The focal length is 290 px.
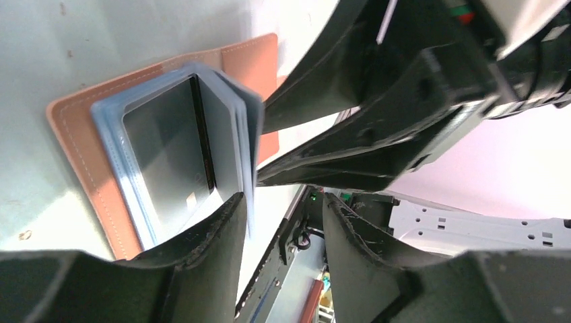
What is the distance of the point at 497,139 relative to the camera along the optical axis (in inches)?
24.72

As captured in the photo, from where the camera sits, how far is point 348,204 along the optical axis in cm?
47.9

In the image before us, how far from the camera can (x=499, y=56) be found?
98mm

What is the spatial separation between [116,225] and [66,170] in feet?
0.136

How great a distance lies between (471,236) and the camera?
1.181ft

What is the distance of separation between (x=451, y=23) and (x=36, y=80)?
145 mm

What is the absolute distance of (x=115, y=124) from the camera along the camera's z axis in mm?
131

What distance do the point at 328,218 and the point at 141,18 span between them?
0.407 ft

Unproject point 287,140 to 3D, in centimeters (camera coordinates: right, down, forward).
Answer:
(0.0, -2.9, 37.0)

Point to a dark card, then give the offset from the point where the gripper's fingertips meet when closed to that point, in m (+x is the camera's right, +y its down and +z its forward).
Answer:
(168, 144), offset (-0.066, -0.028, 0.016)

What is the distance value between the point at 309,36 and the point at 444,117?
0.271 metres

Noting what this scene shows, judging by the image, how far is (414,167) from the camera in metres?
0.164

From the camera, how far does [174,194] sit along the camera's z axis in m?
0.184

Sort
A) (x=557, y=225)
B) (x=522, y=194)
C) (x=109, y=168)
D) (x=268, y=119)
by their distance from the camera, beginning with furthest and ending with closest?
(x=522, y=194) > (x=557, y=225) > (x=268, y=119) > (x=109, y=168)

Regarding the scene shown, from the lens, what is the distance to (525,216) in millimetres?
702

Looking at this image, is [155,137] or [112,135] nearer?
[112,135]

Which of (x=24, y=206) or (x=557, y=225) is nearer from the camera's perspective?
(x=24, y=206)

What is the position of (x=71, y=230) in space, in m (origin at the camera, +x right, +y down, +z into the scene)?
(-0.095, 0.030, 0.126)
